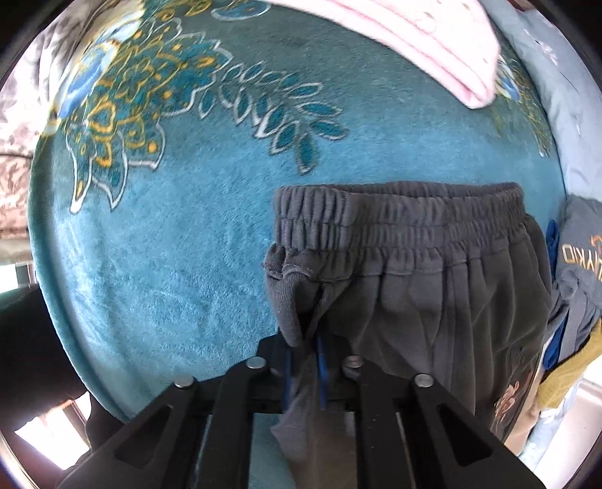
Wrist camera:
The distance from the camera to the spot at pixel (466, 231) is 13.5 cm.
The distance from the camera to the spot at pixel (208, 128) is 12.1 cm.
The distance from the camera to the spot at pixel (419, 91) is 14.2 cm.
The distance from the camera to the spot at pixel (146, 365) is 12.4 cm.
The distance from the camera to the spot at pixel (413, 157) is 14.4 cm.
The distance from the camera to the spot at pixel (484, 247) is 13.7 cm.
